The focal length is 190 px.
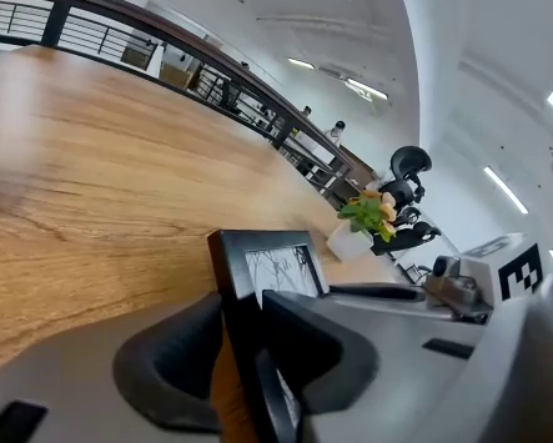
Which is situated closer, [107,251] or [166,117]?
[107,251]

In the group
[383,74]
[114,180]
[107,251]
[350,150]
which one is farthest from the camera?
[350,150]

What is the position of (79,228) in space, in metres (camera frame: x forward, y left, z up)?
(0.086, 0.132, -0.009)

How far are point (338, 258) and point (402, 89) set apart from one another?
5.000 meters

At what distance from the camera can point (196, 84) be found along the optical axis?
437.8 cm

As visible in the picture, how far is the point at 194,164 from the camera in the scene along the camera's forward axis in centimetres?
25.2

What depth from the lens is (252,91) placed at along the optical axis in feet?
2.634

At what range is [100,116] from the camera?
0.166 metres

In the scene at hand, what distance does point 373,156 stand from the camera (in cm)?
472.6

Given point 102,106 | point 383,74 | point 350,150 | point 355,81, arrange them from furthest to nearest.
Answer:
point 350,150, point 355,81, point 383,74, point 102,106

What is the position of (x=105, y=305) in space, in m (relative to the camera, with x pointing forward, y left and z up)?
(0.077, 0.093, -0.051)

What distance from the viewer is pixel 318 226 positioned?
419mm

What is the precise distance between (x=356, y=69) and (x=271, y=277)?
5579 millimetres

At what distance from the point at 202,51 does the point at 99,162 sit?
0.721 meters

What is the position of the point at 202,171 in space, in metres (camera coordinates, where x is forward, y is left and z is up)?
(0.253, 0.106, 0.073)

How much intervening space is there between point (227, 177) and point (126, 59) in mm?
5863

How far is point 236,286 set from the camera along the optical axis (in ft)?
0.340

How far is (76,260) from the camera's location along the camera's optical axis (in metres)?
0.076

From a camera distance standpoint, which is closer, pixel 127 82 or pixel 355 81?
pixel 127 82

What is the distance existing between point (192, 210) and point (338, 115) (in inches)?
230.92

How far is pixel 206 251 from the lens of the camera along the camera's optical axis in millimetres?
161

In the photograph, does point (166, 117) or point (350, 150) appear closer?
point (166, 117)

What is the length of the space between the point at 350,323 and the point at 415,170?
0.962 meters
